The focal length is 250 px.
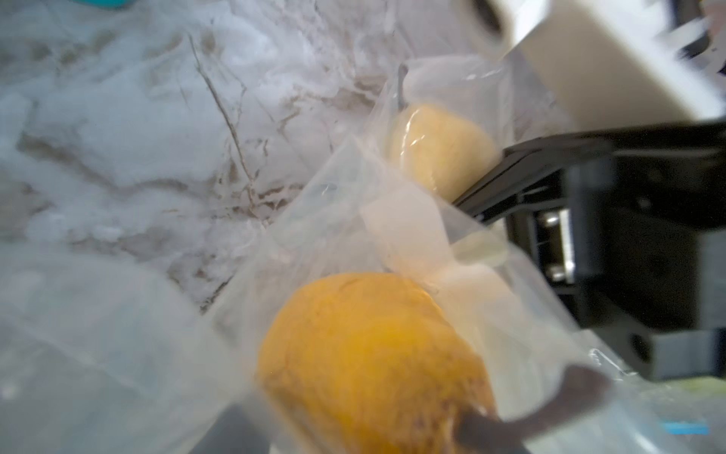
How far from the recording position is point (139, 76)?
141 mm

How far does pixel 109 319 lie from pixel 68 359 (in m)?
0.020

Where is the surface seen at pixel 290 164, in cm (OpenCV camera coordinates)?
(-4.5, -4.3, 16.6)

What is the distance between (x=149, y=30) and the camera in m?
0.146

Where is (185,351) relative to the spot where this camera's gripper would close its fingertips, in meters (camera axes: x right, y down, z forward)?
(-0.089, 0.005, 0.035)

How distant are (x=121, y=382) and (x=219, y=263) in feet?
0.212

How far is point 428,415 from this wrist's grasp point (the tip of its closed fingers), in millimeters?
33

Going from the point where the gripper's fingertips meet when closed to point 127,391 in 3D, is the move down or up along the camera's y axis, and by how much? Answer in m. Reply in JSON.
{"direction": "down", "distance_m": 0.018}

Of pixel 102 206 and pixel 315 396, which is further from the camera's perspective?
pixel 102 206

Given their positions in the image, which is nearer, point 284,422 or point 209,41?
point 284,422

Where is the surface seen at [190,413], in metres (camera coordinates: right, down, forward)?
(-0.084, 0.082, 0.127)

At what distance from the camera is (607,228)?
3.67 inches

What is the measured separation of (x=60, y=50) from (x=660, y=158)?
0.845 feet

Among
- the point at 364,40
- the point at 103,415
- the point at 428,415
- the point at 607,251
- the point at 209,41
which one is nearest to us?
the point at 428,415

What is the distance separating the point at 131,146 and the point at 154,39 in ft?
0.204

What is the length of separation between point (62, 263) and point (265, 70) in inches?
5.74

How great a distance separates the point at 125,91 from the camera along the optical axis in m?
0.138

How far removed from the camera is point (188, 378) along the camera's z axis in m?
0.129

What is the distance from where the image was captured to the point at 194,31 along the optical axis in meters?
0.155

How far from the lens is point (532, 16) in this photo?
3.34 inches

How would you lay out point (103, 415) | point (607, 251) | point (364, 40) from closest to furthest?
point (607, 251)
point (103, 415)
point (364, 40)

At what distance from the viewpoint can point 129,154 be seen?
0.134 metres

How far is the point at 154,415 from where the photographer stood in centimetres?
12.2

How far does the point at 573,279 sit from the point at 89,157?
225 mm

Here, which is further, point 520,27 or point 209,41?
point 209,41

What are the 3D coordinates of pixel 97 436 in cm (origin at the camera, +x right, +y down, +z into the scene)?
(-11.7, 8.4, 11.4)

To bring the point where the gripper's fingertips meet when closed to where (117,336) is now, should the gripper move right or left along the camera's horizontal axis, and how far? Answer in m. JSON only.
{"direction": "left", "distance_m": 0.116}
